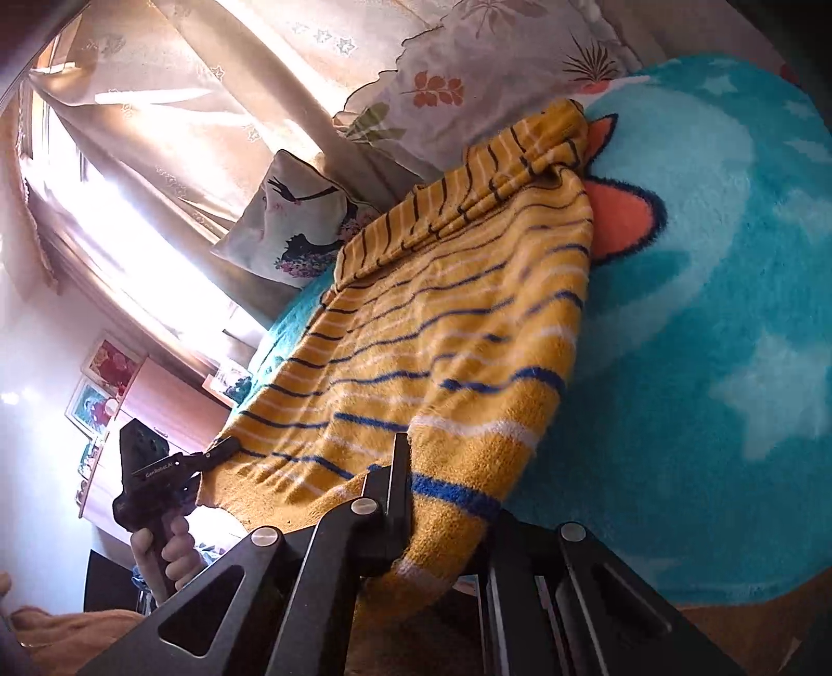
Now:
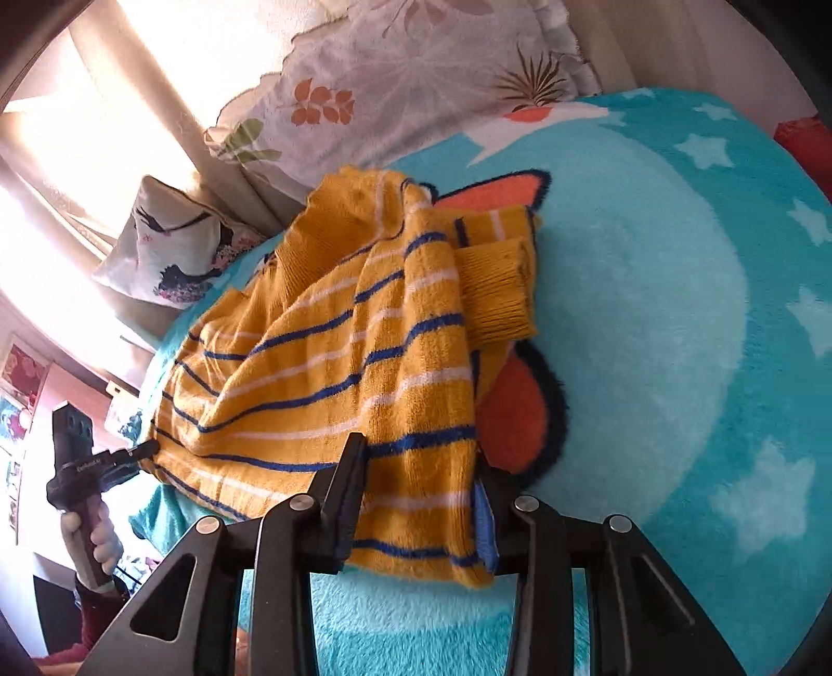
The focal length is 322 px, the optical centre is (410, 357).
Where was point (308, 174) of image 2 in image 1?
[428, 149]
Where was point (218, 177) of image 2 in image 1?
[342, 157]
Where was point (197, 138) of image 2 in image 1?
[324, 124]
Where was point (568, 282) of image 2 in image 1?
[642, 154]
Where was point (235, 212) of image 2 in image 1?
[357, 191]
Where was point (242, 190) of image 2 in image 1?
[364, 170]
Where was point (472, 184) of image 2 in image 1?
hidden
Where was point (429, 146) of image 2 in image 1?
hidden
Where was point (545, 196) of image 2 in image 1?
[618, 125]
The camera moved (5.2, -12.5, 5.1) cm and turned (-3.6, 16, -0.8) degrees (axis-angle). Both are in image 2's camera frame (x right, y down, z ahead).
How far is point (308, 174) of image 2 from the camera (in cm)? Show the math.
Match in image 1: (428, 149)
Lens distortion: too large to triangulate
Depth ≈ 37.0 cm
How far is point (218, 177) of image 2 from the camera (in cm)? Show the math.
Match in image 1: (342, 157)
Lens distortion: too large to triangulate
Depth ≈ 39.8 cm
